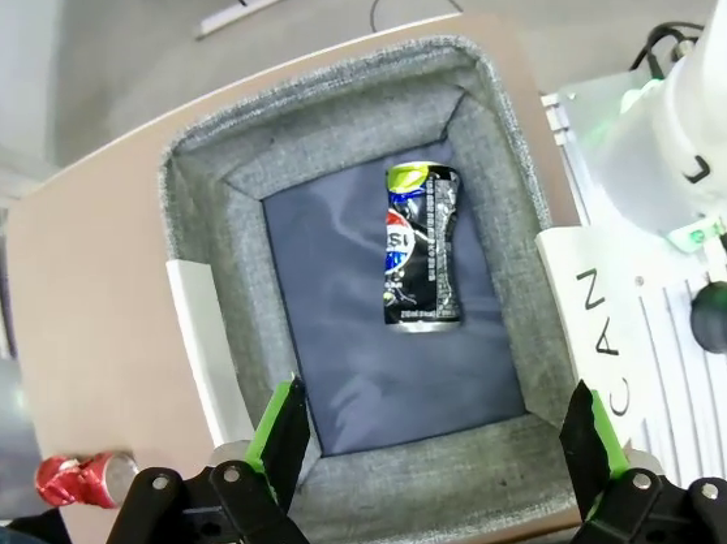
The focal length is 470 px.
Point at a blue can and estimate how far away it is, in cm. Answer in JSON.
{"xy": [421, 242], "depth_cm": 30.7}
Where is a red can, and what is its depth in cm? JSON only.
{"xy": [87, 480], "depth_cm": 34.4}
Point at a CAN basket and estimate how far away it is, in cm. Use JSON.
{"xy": [351, 159], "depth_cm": 35.1}
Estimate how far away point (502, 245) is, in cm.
32.3
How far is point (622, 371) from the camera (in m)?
0.255
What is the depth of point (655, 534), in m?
0.087
